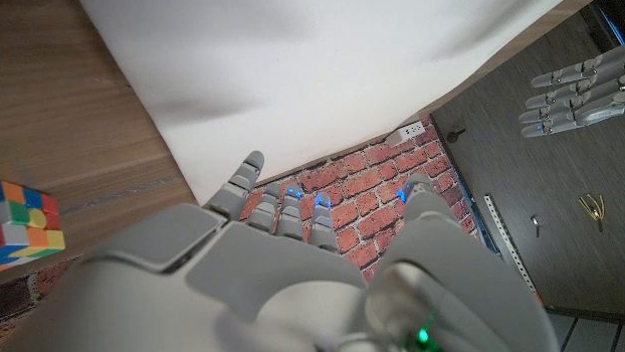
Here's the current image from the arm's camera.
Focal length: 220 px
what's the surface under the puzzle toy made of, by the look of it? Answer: It looks like brown wood or a wood-grain laminate.
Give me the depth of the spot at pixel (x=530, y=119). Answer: Roughly 332 millimeters from the viewpoint.
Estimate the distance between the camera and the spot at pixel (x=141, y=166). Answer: The depth is 274 millimeters.
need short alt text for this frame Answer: Robot hand near a white sheet and brick-patterned surface
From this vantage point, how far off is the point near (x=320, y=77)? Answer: I'd say 256 millimeters.
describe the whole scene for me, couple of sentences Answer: A grey robotic hand with blue lights near its fingertips and a green light near the wrist fills the lower part of the view, with a second robotic hand at the upper right. A large white sheet or panel runs across the top, with a colorful puzzle cube on wood at the left edge. Beyond the fingers there's a red brick pattern, a white outlet-like fixture, and a dark surface with a few small metallic items on it.
